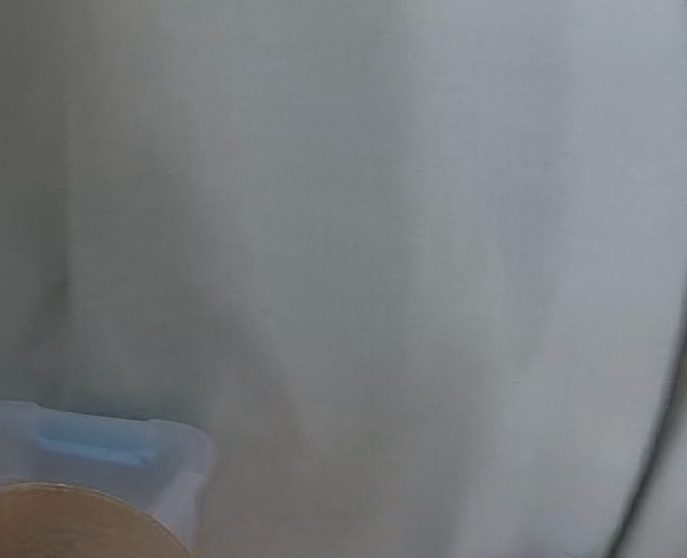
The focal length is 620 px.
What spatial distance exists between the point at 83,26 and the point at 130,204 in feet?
0.355

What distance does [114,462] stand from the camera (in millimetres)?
391

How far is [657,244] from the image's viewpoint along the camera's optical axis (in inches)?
10.88

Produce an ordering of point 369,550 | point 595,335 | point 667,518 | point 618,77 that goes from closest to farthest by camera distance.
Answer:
1. point 618,77
2. point 595,335
3. point 667,518
4. point 369,550

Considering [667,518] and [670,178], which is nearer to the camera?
[670,178]

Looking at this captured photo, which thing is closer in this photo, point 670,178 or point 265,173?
point 670,178

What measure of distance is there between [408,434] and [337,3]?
9.40 inches

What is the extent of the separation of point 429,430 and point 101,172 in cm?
23.8

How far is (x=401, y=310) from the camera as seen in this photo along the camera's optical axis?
330mm

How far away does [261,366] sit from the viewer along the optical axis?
1.161 feet

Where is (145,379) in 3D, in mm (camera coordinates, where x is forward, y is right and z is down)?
(380, -127, 64)

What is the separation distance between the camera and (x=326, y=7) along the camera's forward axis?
0.285 m

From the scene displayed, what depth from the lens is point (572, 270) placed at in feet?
0.951

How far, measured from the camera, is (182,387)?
0.375 metres

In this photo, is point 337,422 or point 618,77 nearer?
point 618,77

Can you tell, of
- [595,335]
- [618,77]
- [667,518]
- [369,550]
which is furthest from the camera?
[369,550]

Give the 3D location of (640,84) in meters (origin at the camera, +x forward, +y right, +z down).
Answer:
(0.257, 0.142, -0.097)

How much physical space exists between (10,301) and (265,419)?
0.628 ft

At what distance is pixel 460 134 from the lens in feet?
0.961

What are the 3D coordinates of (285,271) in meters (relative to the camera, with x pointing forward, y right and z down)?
(0.330, -0.030, -0.004)

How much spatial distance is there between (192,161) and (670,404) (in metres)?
0.289

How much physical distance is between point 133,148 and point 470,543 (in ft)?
0.995

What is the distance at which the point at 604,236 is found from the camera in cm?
28.1
